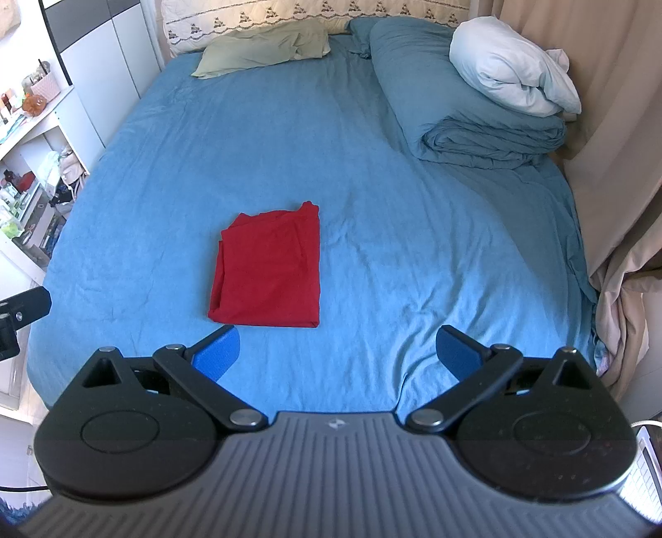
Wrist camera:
- Is the point at (291, 184) nearer the camera than the point at (349, 74), or is it the reverse?
= point at (291, 184)
- If I'm looking through this camera, how far away is the point at (325, 368), in centimeters? Number only.
= 56.5
- How far is the point at (315, 111) from me, looking through this camera, in centimeters? Number only.
= 103.3
